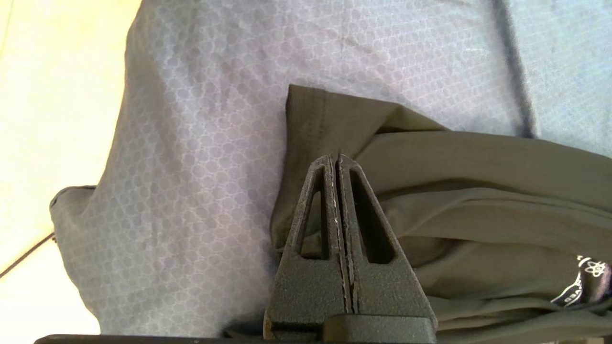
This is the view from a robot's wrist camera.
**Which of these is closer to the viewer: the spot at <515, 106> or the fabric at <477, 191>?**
The fabric at <477, 191>.

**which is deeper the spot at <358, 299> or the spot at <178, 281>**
The spot at <178, 281>.

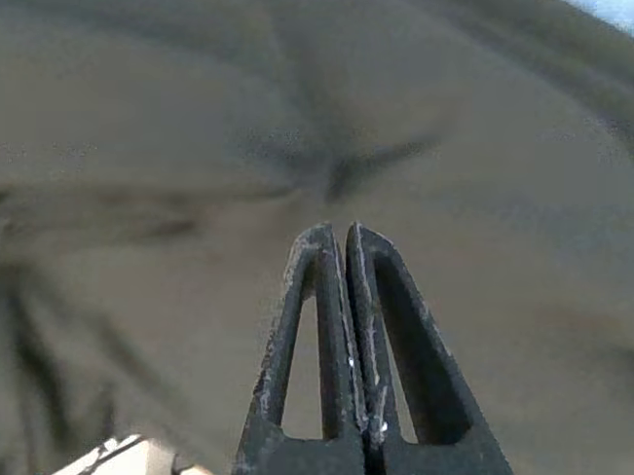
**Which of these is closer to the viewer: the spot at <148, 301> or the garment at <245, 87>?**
The garment at <245, 87>.

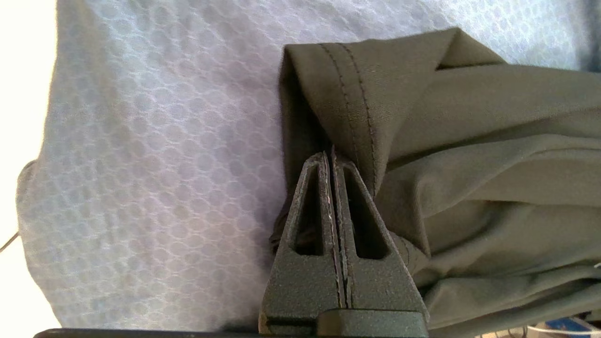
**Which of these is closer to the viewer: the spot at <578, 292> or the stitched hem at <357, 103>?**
The stitched hem at <357, 103>.

